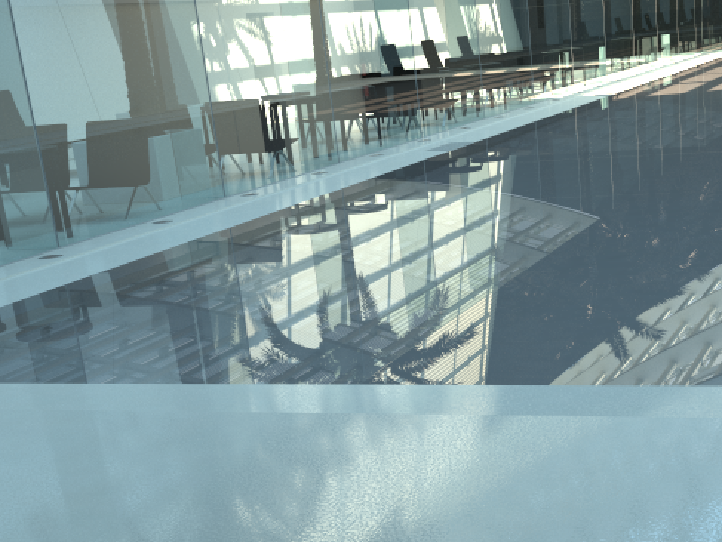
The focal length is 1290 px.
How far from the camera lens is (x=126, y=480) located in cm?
481

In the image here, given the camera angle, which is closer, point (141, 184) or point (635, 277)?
point (635, 277)

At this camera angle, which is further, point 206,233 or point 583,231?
point 206,233

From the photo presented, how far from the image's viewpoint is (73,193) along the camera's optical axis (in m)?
11.6

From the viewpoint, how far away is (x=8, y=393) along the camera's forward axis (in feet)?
21.4

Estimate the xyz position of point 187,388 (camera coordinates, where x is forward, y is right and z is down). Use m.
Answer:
(6.25, -0.82, 0.57)

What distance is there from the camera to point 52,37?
11467 millimetres

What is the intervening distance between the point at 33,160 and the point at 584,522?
8129mm

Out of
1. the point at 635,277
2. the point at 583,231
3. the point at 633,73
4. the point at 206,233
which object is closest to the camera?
the point at 635,277

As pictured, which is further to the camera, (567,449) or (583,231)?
(583,231)

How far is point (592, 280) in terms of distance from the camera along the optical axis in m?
7.82

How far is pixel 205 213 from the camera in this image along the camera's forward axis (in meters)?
12.7

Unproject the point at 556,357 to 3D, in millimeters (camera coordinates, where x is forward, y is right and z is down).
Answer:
(6082, 921, 402)

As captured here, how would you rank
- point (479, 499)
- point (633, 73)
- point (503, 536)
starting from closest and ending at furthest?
point (503, 536)
point (479, 499)
point (633, 73)

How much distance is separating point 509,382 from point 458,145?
12112 millimetres

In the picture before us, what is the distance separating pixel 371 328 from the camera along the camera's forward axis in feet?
23.5

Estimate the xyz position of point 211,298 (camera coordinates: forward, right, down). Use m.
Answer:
(8.57, -0.96, 0.19)

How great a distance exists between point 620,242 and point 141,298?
10.7 ft

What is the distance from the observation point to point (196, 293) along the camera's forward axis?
8.78 metres

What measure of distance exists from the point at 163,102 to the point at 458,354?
723 centimetres

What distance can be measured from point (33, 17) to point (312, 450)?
729 cm

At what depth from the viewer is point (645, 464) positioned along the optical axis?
14.2 ft

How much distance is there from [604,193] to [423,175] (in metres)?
3.29
